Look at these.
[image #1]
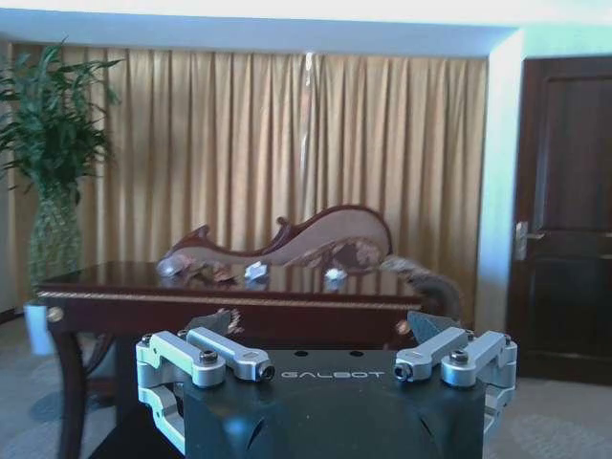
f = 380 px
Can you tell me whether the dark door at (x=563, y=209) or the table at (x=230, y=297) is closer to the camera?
table
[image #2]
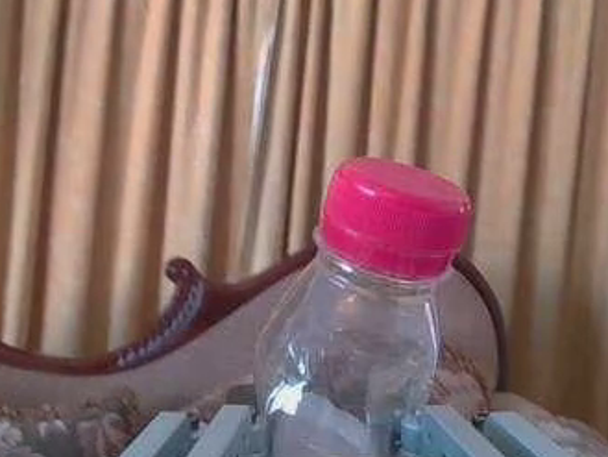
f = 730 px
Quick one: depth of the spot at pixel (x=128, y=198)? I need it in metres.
2.25
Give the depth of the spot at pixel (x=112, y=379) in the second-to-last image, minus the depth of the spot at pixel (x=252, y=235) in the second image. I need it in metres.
-0.39
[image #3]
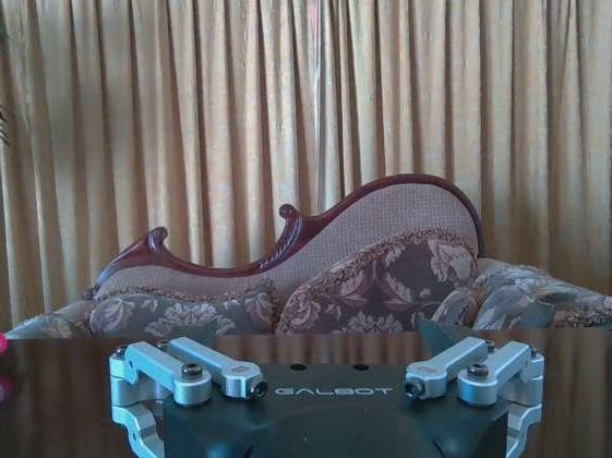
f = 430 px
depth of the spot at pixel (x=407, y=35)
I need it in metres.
2.30
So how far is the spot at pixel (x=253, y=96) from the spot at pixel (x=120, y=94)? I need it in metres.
0.74
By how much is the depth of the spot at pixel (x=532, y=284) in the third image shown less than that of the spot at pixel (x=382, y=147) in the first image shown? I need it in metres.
2.03
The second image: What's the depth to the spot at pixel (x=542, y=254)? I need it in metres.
2.38
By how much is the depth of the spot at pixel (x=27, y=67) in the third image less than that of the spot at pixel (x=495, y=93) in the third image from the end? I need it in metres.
0.44
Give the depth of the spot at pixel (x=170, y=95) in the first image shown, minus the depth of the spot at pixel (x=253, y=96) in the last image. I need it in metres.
0.92
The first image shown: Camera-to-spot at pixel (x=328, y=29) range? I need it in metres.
2.55
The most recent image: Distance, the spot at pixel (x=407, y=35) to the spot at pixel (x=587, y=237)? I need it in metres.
1.48
